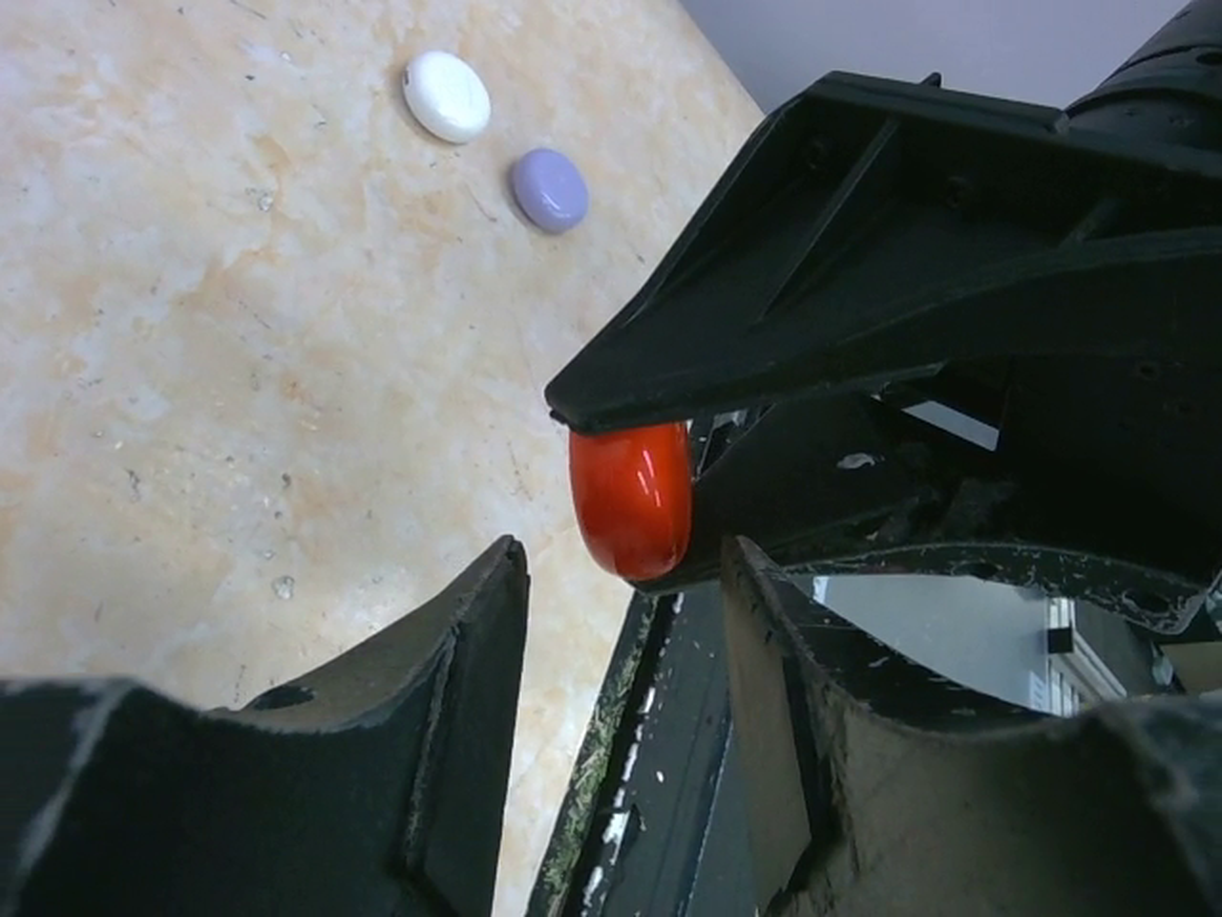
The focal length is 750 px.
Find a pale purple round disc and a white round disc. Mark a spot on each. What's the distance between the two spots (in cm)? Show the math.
Pale purple round disc: pixel (548, 186), depth ≈ 43.0 cm
White round disc: pixel (443, 90), depth ≈ 39.3 cm
Difference in the image plane ≈ 6.4 cm
Depth difference = 43.0 − 39.3 = 3.7 cm
Total distance = √(difference in the image plane² + depth difference²) = √(6.4² + 3.7²) = 7.4 cm
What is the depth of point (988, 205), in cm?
12.8
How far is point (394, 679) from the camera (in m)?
0.08
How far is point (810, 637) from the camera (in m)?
0.09
